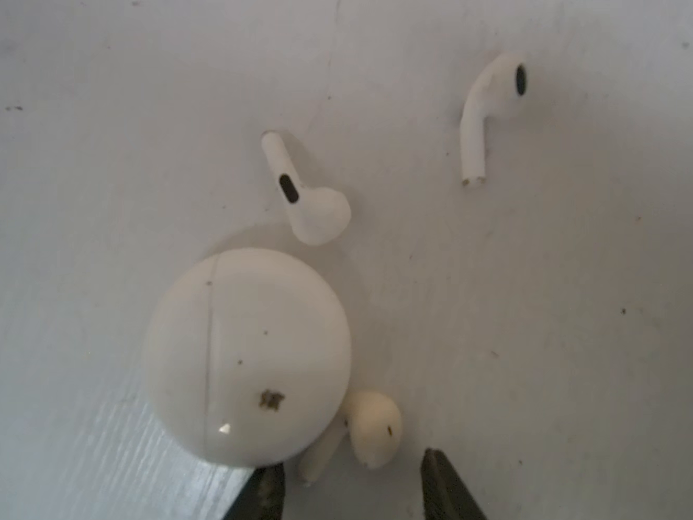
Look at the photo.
| lens-to-spot at (460,196) distance | 0.10 m |
| lens-to-shut round white case at (247,354) distance | 0.08 m |
| lens-to-cream earbud at (376,428) distance | 0.09 m |
| lens-to-spot at (438,346) distance | 0.10 m |
| lens-to-spot at (645,154) distance | 0.10 m |
| lens-to-spot at (689,191) distance | 0.10 m |
| viewer distance to the spot at (655,308) | 0.10 m |
